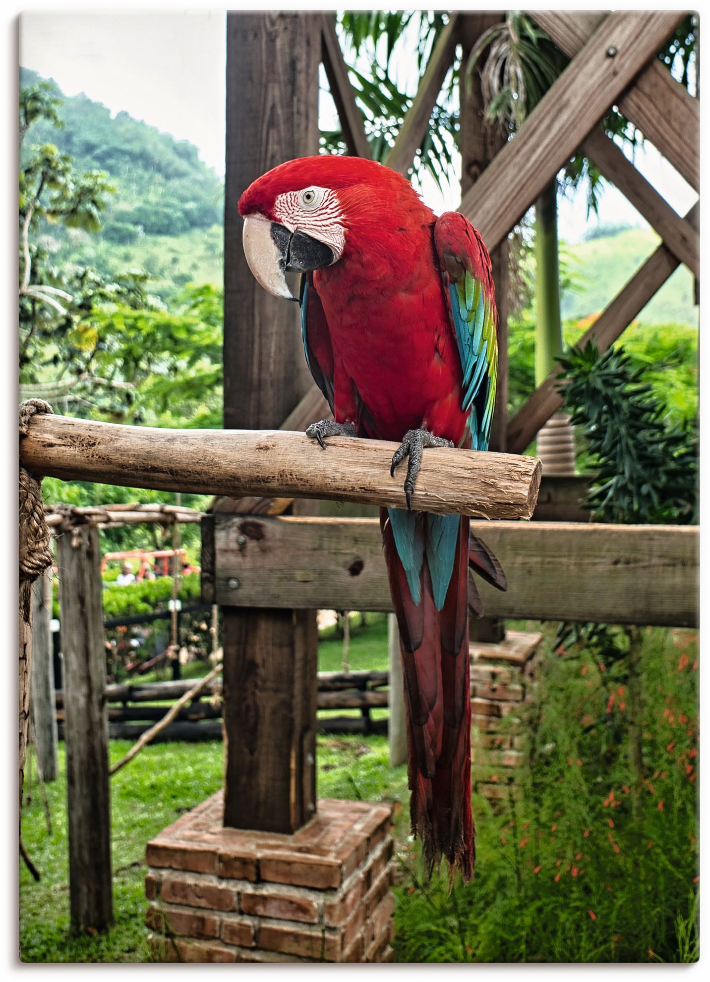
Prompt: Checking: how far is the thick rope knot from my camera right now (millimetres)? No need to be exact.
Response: 1180mm

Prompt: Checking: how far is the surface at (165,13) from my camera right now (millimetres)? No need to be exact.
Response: 1504mm

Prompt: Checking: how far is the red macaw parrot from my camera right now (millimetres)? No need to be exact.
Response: 1147mm

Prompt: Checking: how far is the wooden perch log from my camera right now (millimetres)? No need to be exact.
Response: 1099mm

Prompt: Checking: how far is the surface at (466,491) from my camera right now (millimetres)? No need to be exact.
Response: 1039mm

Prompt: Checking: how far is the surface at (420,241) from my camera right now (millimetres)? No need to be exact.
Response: 1118mm

